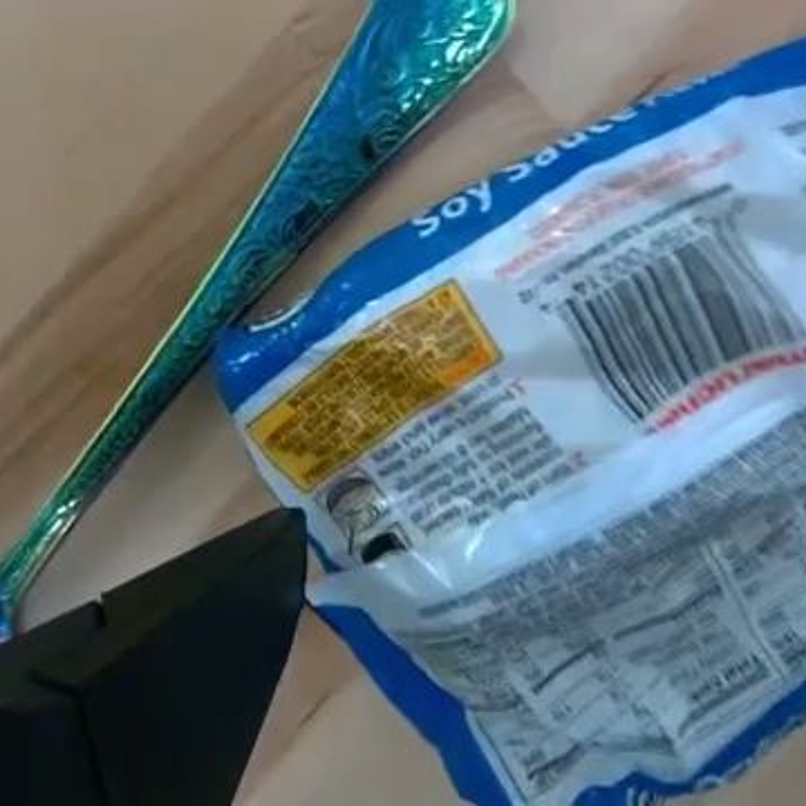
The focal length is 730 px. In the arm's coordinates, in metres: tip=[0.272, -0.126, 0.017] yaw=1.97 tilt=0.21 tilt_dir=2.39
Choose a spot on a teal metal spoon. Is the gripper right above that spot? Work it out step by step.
Teal metal spoon: pixel (294, 225)
Spot straight below the gripper: (568, 536)
Error right in the image ≈ -0.039 m
Error up in the image ≈ 0.046 m
Image right, in the arm's axes = (cos(yaw), sin(yaw)) = (cos(1.97), sin(1.97)) = (-0.389, 0.921)
Image up, in the arm's axes = (-sin(yaw), cos(yaw)) = (-0.921, -0.389)
Move = error right × image right + error up × image up = -0.039 × (-0.389, 0.921) + 0.046 × (-0.921, -0.389) = (-0.027, -0.054) m
Goal = tip + move = (0.272, -0.126) + (-0.027, -0.054) = (0.245, -0.180) m
Distance to move = √((-0.027)² + (-0.054)²) = 0.060 m
Lined up (within 0.02 m)? 0.060 ≥ 0.02, so no
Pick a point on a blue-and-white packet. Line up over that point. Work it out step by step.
Blue-and-white packet: pixel (677, 383)
Spot straight below the gripper: (568, 536)
Error right in the image ≈ 0.015 m
Error up in the image ≈ 0.024 m
Image right, in the arm's axes = (cos(yaw), sin(yaw)) = (cos(1.97), sin(1.97)) = (-0.389, 0.921)
Image up, in the arm's axes = (-sin(yaw), cos(yaw)) = (-0.921, -0.389)
Move = error right × image right + error up × image up = 0.015 × (-0.389, 0.921) + 0.024 × (-0.921, -0.389) = (-0.028, 0.004) m
Goal = tip + move = (0.272, -0.126) + (-0.028, 0.004) = (0.244, -0.122) m
Distance to move = √((-0.028)² + 0.004²) = 0.028 m
Lined up already (within 0.02 m)? 0.028 ≥ 0.02, so no
